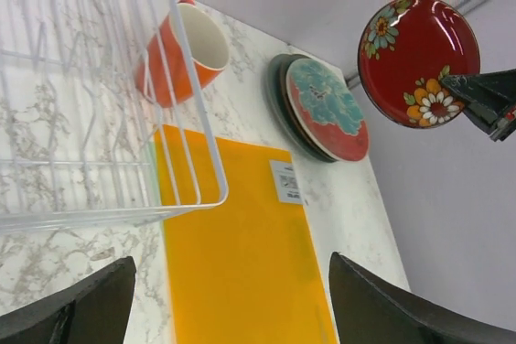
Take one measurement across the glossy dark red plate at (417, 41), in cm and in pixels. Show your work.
Real span ≈ 15.0 cm
Edges: (359, 64), (479, 64)
Span in pixels = 479 - 359 = 120 px
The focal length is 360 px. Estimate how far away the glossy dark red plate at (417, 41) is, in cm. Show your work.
Depth = focal length * real span / span in pixels = 360 * 15.0 / 120 = 45.0 cm
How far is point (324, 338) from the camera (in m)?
0.498
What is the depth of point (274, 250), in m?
0.492
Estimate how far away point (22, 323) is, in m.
0.081
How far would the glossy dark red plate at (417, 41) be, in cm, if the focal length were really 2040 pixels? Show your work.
Depth = focal length * real span / span in pixels = 2040 * 15.0 / 120 = 255.0 cm
